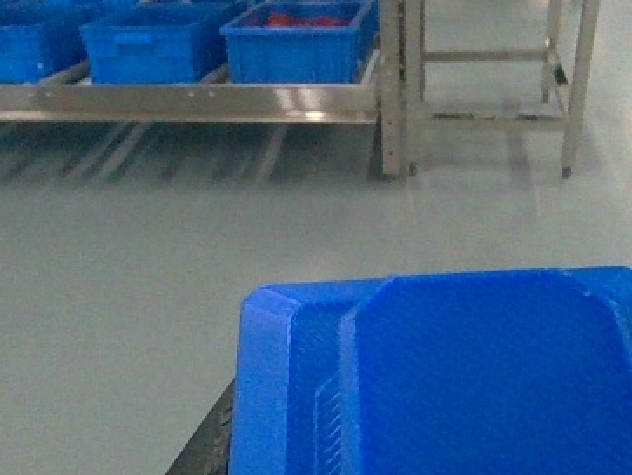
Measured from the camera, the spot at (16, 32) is 2.00 metres away.
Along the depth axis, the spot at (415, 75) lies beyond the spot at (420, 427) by 1.90 metres.
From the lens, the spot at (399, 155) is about 2.08 metres away.
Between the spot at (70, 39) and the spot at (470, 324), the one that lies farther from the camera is the spot at (70, 39).
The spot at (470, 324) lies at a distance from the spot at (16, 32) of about 2.18 metres.
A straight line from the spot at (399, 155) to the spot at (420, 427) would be 2.05 metres long.
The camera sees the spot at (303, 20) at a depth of 2.24 metres.
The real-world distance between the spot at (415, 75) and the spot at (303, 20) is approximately 0.48 metres.
